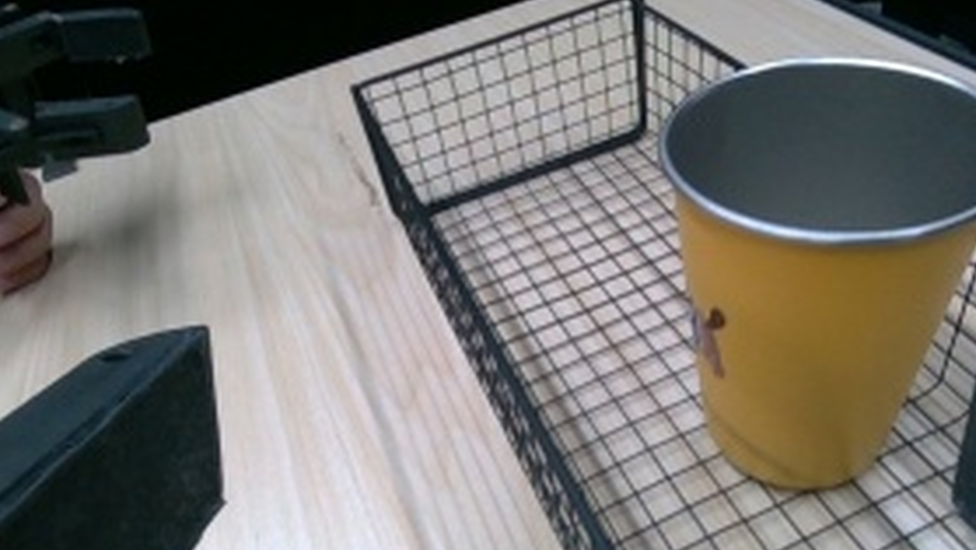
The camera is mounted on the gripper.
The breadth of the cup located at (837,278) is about 7.7 centimeters.
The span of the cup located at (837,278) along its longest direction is 11.5 centimeters.
